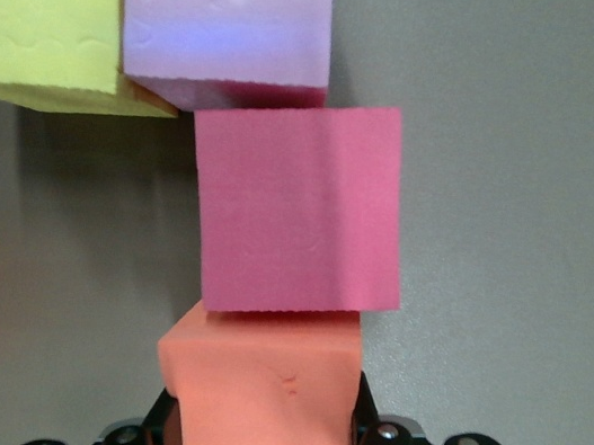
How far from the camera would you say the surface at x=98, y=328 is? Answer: 7.7 inches.
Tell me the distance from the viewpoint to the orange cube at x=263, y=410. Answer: 5.0 inches.
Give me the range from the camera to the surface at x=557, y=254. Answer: 7.3 inches.
